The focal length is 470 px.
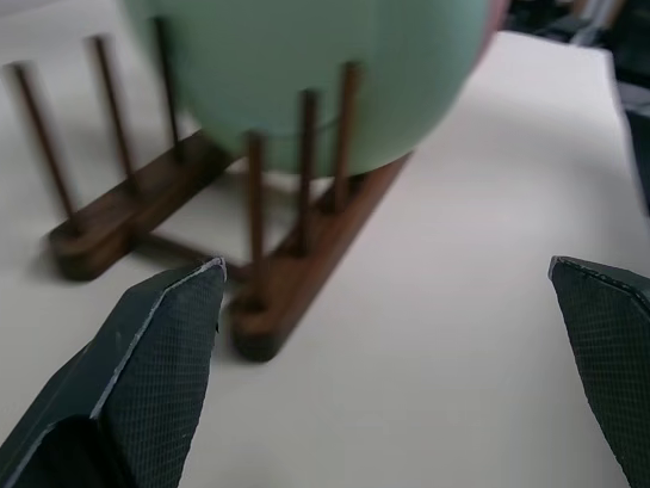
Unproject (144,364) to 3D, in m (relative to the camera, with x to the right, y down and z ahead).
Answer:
(-0.025, 0.017, 0.067)

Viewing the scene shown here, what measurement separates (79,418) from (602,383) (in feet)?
0.267

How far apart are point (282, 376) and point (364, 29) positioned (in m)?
0.143

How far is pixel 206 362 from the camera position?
91 mm

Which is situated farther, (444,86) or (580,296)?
(444,86)

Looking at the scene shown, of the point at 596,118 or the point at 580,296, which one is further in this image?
the point at 596,118

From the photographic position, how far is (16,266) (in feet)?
0.734

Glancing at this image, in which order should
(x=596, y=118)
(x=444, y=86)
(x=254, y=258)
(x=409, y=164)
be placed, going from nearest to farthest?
(x=254, y=258) → (x=444, y=86) → (x=409, y=164) → (x=596, y=118)

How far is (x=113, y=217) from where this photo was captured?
22.7 centimetres

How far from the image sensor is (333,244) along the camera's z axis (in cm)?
22.8

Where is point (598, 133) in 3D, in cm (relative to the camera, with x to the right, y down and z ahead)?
(23.6, -9.6, 39.4)

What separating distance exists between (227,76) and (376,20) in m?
0.083

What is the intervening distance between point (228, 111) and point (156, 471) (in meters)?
0.202

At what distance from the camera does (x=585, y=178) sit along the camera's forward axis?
0.332m

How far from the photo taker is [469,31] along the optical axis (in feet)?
0.600

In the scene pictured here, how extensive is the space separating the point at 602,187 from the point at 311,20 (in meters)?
0.246

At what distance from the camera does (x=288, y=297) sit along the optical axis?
0.196 m

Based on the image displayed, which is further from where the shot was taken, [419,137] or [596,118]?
[596,118]

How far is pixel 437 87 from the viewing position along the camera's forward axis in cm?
19.8

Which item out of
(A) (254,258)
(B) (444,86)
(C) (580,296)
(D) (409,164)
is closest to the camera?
(C) (580,296)

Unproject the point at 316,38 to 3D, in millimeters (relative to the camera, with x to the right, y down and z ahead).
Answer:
(-3, -87, 198)

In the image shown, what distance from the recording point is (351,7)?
0.602ft

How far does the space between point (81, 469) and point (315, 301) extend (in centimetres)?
16.5
